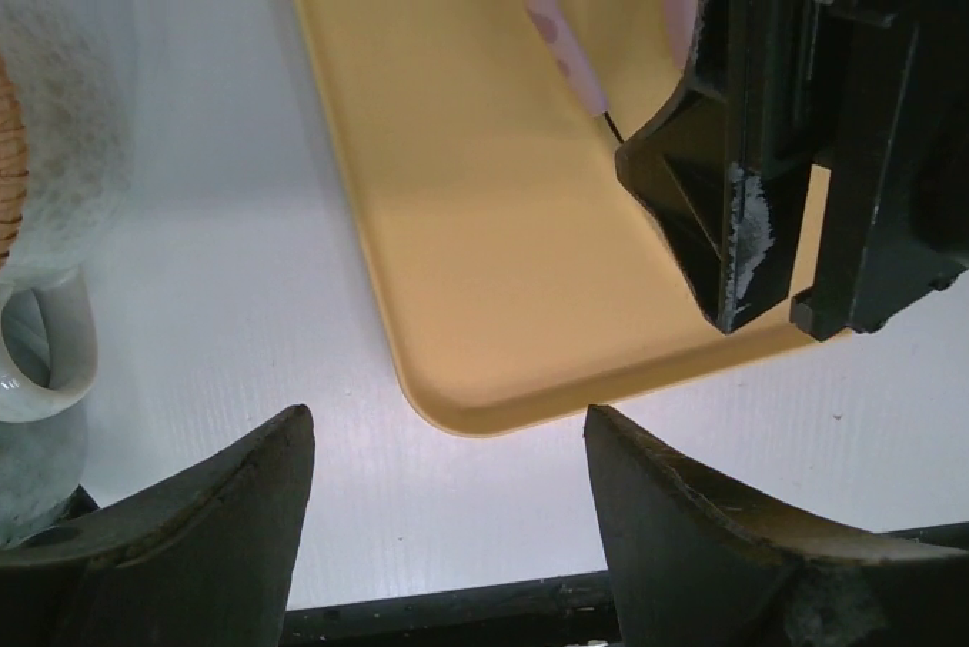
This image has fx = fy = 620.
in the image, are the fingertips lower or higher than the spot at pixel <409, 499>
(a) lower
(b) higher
b

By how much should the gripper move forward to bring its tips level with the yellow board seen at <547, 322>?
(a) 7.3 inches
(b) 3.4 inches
b

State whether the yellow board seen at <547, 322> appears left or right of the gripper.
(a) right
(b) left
a

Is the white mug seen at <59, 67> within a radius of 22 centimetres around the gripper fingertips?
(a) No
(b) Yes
b

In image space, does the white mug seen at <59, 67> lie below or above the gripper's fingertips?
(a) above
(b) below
a

